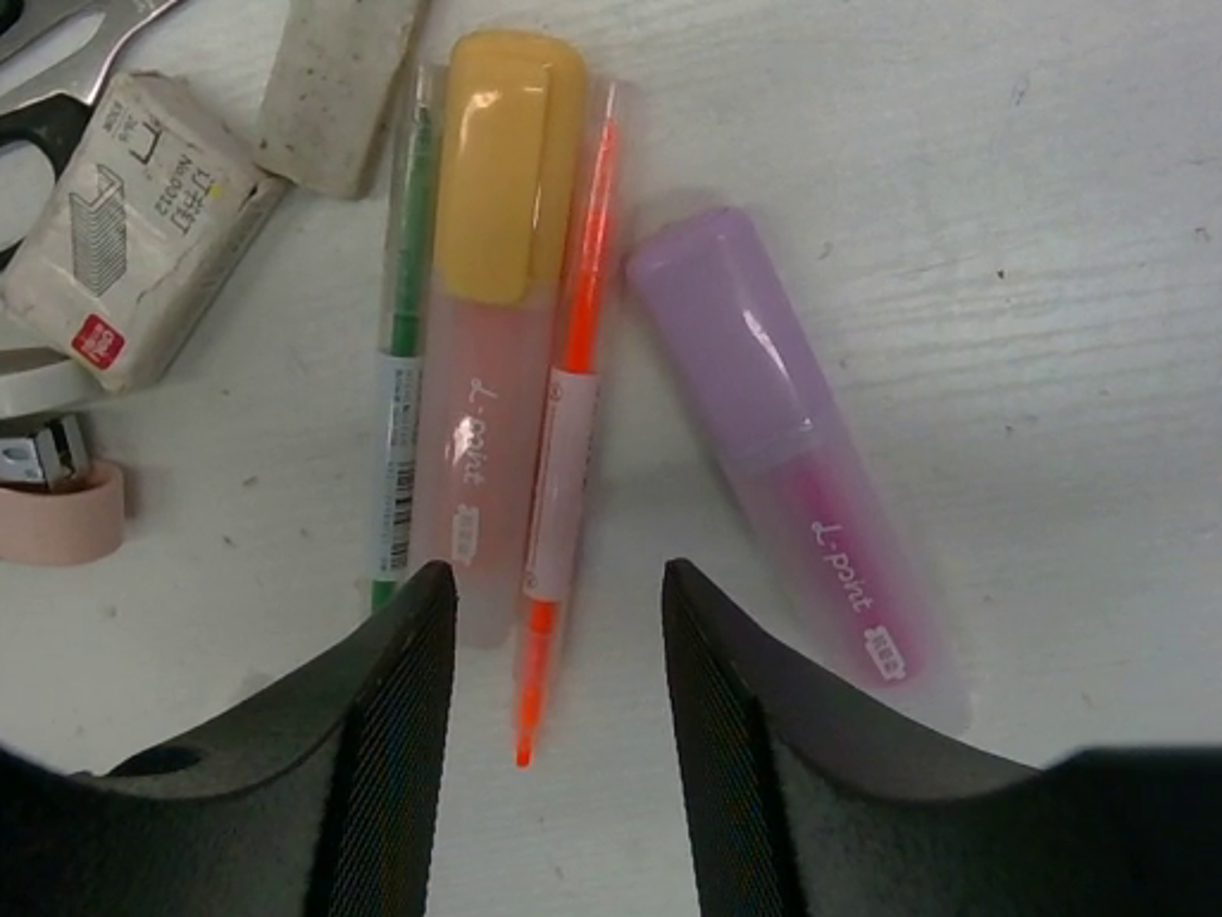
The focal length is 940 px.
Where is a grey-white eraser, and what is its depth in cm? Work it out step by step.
Position in the image: (356, 25)
Edge pixels: (290, 9), (415, 46)
Apparent size = sqrt((415 - 290)**2 + (46 - 9)**2) = 130 px
Actual size ~ 2.2 cm
Distance = focal length * actual size / apparent size = 940 * 2.2 / 130 = 15.9 cm
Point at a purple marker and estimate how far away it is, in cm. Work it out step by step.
Position in the image: (789, 444)
Edge pixels: (742, 515), (858, 456)
Apparent size = sqrt((858 - 742)**2 + (515 - 456)**2) = 130 px
Actual size ~ 2.4 cm
Distance = focal length * actual size / apparent size = 940 * 2.4 / 130 = 17.4 cm
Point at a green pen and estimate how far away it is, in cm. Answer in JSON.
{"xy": [401, 346], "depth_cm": 18.0}
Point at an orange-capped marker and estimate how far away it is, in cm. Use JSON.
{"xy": [499, 325], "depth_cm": 17.1}
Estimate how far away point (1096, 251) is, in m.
0.168
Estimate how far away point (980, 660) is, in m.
0.196
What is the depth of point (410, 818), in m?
0.103
